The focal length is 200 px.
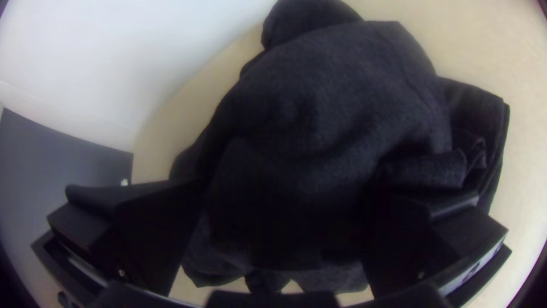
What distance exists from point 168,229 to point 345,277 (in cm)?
9.7

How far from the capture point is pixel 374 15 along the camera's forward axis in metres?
0.133

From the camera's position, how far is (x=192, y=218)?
0.277 feet

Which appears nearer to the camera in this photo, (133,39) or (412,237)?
(412,237)

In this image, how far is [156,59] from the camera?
16.72 inches

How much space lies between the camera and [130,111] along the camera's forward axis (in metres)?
0.643

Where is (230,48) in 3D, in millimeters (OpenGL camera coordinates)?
(-65, 123, -270)

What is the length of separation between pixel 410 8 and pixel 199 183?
20.3cm

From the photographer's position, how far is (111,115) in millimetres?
656

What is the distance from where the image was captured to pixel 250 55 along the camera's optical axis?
0.231 meters

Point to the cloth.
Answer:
[342, 103]

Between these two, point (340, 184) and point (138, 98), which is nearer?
point (340, 184)

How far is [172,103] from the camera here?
0.375 meters

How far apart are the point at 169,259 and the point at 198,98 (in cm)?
26.6

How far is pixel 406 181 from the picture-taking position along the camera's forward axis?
0.193ft

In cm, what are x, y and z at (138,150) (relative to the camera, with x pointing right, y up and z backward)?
(-43.7, -6.5, -52.0)

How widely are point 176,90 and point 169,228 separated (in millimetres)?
589
